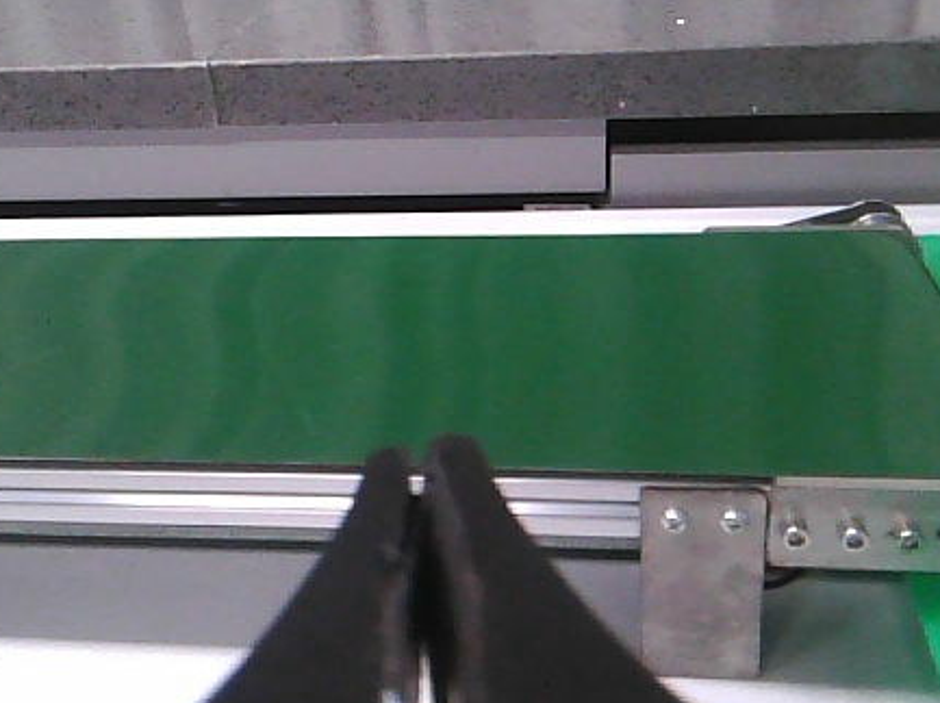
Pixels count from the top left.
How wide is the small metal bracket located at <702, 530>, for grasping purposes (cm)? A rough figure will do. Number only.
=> 3
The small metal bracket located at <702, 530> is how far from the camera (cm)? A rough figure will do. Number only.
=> 29
